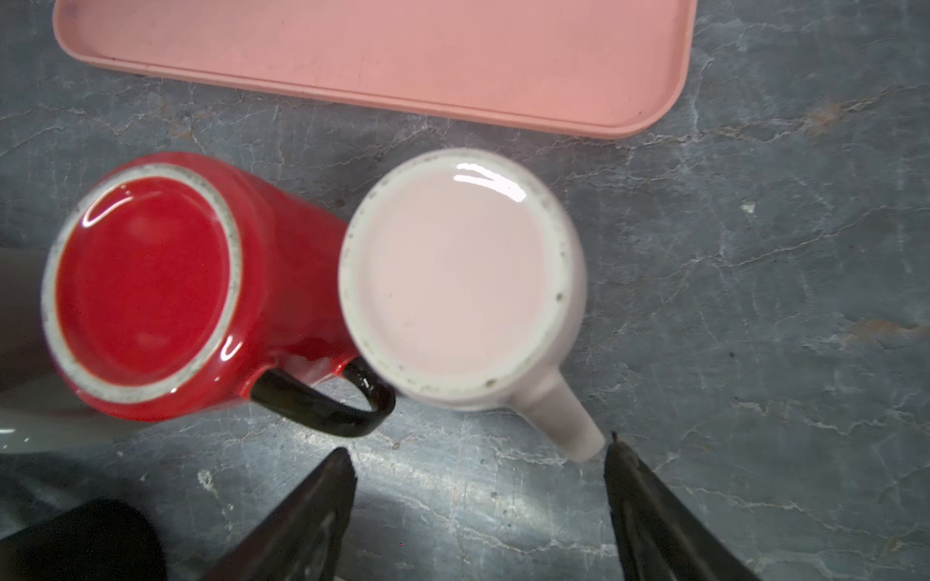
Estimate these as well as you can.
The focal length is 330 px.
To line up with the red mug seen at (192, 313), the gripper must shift left.
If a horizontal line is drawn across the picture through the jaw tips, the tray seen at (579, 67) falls above it.
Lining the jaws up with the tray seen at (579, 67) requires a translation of 2 inches right and 4 inches up.
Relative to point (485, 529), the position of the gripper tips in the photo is higher.
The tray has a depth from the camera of 7 inches.
